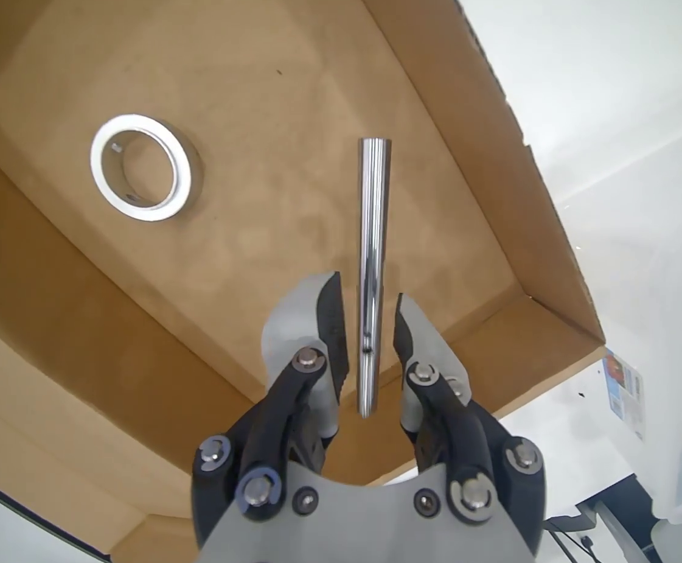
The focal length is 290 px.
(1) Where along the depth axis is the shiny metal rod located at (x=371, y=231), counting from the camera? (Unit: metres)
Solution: 0.121 m
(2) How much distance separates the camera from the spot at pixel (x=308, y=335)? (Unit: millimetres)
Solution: 101 mm
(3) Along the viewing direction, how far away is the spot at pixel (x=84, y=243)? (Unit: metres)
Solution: 0.180 m
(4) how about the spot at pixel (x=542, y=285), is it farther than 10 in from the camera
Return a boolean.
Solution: false
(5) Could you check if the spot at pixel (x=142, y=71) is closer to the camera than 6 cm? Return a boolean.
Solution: false
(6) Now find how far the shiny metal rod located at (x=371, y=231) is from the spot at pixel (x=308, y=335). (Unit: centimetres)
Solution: 5.0 cm
